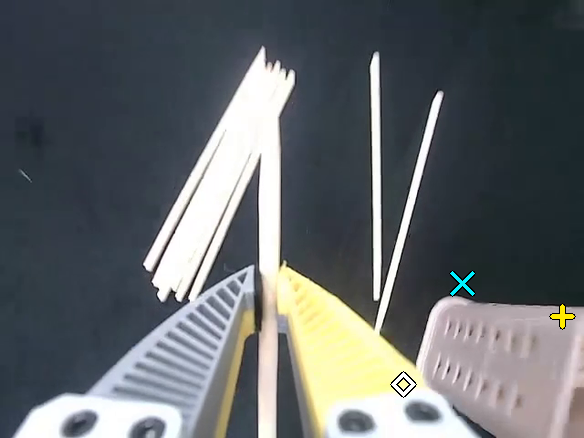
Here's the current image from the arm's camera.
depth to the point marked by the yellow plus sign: 181 millimetres
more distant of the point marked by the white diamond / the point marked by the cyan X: The point marked by the cyan X
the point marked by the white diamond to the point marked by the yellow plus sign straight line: 136 millimetres
